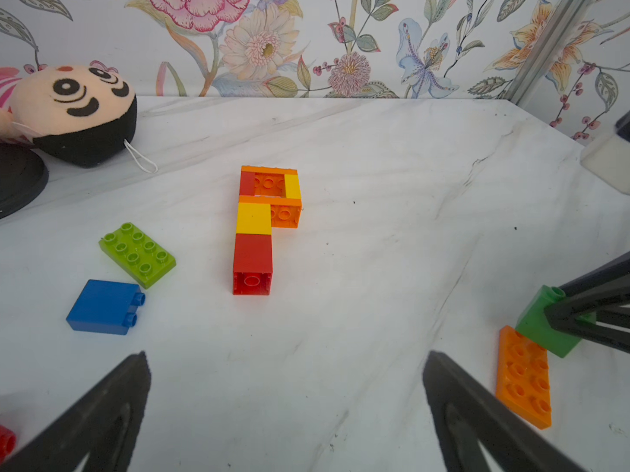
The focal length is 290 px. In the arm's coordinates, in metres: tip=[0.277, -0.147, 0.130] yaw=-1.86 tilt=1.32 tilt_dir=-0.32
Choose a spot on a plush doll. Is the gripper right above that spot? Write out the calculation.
Plush doll: at (57, 111)
Where the gripper would land: (259, 457)
Error right in the image ≈ -0.214 m
Error up in the image ≈ 0.223 m
Image right, in the arm's axes = (cos(yaw), sin(yaw)) = (cos(-1.86), sin(-1.86)) = (-0.285, -0.958)
Image up, in the arm's axes = (-sin(yaw), cos(yaw)) = (0.958, -0.285)
Move = error right · image right + error up · image up = -0.214 · (-0.285, -0.958) + 0.223 · (0.958, -0.285) = (0.275, 0.141) m
Target = tip + move = (0.277, -0.147) + (0.275, 0.141) = (0.552, -0.006) m
Distance to move = √(0.275² + 0.141²) = 0.309 m
Lined up (within 0.02 m)? 0.309 ≥ 0.02, so no
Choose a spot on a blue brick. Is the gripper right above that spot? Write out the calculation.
Blue brick: at (106, 307)
Where the gripper would land: (259, 457)
Error right in the image ≈ -0.118 m
Error up in the image ≈ 0.075 m
Image right, in the arm's axes = (cos(yaw), sin(yaw)) = (cos(-1.86), sin(-1.86)) = (-0.285, -0.958)
Image up, in the arm's axes = (-sin(yaw), cos(yaw)) = (0.958, -0.285)
Move = error right · image right + error up · image up = -0.118 · (-0.285, -0.958) + 0.075 · (0.958, -0.285) = (0.105, 0.092) m
Target = tip + move = (0.277, -0.147) + (0.105, 0.092) = (0.382, -0.055) m
Distance to move = √(0.105² + 0.092²) = 0.140 m
Lined up (within 0.02 m)? 0.140 ≥ 0.02, so no
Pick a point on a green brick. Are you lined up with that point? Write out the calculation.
Green brick: at (541, 328)
Where the gripper would land: (259, 457)
Error right in the image ≈ 0.189 m
Error up in the image ≈ 0.063 m
Image right, in the arm's axes = (cos(yaw), sin(yaw)) = (cos(-1.86), sin(-1.86)) = (-0.285, -0.958)
Image up, in the arm's axes = (-sin(yaw), cos(yaw)) = (0.958, -0.285)
Move = error right · image right + error up · image up = 0.189 · (-0.285, -0.958) + 0.063 · (0.958, -0.285) = (0.006, -0.199) m
Target = tip + move = (0.277, -0.147) + (0.006, -0.199) = (0.283, -0.346) m
Distance to move = √(0.006² + (-0.199)²) = 0.199 m
Lined up (within 0.02 m)? 0.199 ≥ 0.02, so no
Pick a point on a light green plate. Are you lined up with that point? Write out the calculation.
Light green plate: at (137, 254)
Where the gripper would land: (259, 457)
Error right in the image ≈ -0.114 m
Error up in the image ≈ 0.124 m
Image right, in the arm's axes = (cos(yaw), sin(yaw)) = (cos(-1.86), sin(-1.86)) = (-0.285, -0.958)
Image up, in the arm's axes = (-sin(yaw), cos(yaw)) = (0.958, -0.285)
Move = error right · image right + error up · image up = -0.114 · (-0.285, -0.958) + 0.124 · (0.958, -0.285) = (0.151, 0.074) m
Target = tip + move = (0.277, -0.147) + (0.151, 0.074) = (0.428, -0.073) m
Distance to move = √(0.151² + 0.074²) = 0.168 m
Lined up (within 0.02 m)? 0.168 ≥ 0.02, so no
